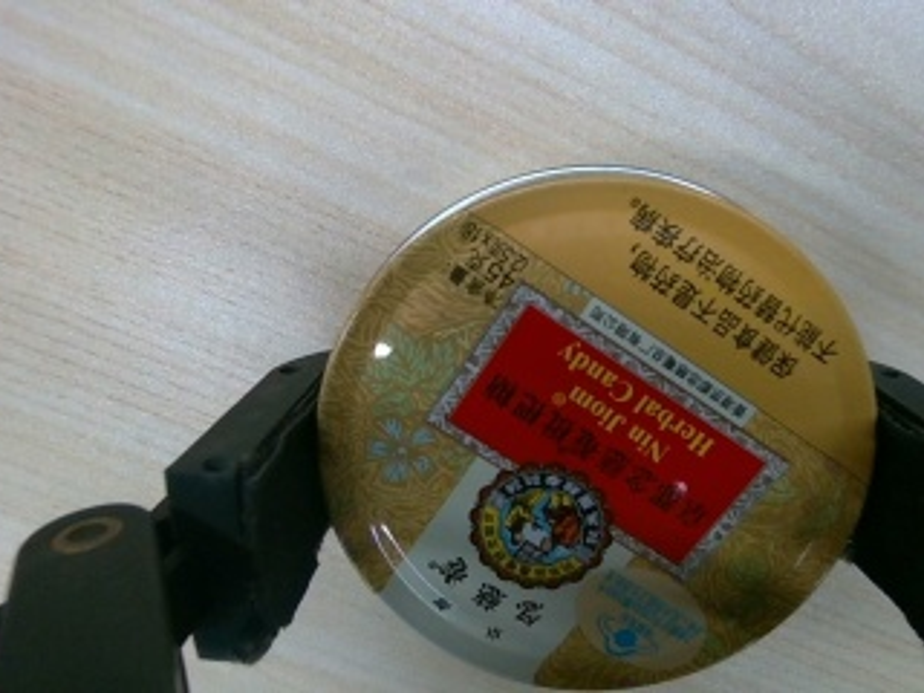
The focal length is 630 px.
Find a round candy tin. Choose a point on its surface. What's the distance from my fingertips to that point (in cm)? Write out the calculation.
Where the fingertips would meet: at (571, 382), depth ≈ 11.2 cm
Round candy tin: at (596, 402), depth ≈ 6.7 cm
Ahead = object depth − fingertip depth = 6.7 − 11.2 = -4.5 cm
Right of the fingertips ≈ -0.1 cm
Down from the fingertips ≈ 0.0 cm
Distance = √(ahead² + right² + down²) = √((-4.5)² + (-0.1)² + 0.0²) = 4.5 cm
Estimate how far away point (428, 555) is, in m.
0.07
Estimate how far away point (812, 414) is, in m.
0.07
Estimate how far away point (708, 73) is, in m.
0.09
